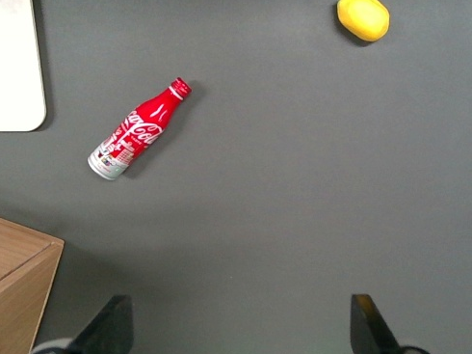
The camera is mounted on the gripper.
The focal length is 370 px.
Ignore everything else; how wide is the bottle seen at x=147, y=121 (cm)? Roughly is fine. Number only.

5

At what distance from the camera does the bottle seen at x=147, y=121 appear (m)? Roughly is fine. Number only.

0.54

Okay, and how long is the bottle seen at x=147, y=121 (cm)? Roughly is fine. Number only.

19

